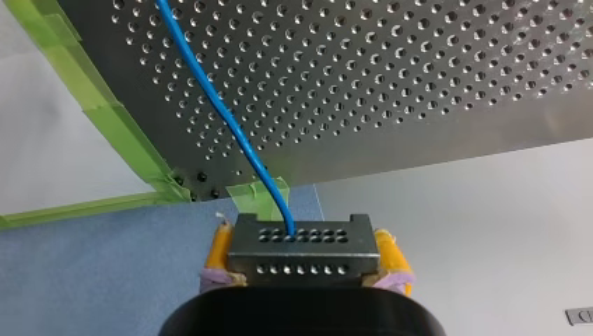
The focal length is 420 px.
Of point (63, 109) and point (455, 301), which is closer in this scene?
point (63, 109)

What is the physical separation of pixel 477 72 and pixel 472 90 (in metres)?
0.018

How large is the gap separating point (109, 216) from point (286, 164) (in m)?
0.339

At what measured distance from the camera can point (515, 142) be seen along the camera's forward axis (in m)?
0.406

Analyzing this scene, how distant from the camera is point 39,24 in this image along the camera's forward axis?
34.3cm

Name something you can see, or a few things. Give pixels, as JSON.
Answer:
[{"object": "grey perforated connector block", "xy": [301, 251]}, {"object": "blue cable", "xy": [217, 105]}]

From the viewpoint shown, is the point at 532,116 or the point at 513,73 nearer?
the point at 513,73

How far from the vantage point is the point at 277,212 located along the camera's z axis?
0.486 metres

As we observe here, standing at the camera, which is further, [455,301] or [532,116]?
[455,301]

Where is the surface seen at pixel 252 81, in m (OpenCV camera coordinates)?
(-0.041, -0.086, 0.372)

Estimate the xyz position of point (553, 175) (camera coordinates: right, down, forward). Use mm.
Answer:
(469, -7, 779)

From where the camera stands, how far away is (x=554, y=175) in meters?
0.779

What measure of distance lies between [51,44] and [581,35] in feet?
1.400

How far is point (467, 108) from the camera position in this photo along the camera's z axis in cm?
38.1

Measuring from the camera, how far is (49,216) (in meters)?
0.565

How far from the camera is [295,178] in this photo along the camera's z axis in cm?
46.4

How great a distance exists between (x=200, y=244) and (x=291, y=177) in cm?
26.5

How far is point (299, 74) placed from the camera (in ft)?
1.195
